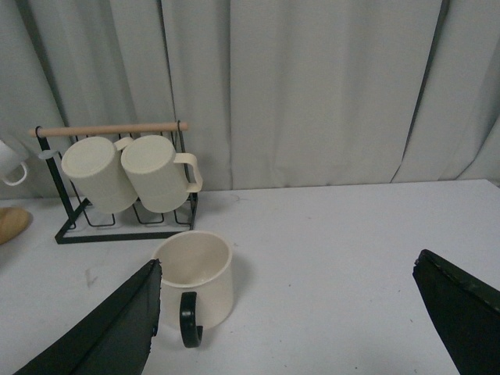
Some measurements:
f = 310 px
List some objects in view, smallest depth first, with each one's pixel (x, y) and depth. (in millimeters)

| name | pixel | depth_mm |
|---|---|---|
| white mug | [197, 292] | 326 |
| white mug | [92, 163] | 426 |
| white mug | [151, 163] | 429 |
| black metal mug rack | [174, 130] | 490 |
| white mug | [9, 159] | 495 |
| gray curtain | [270, 93] | 531 |

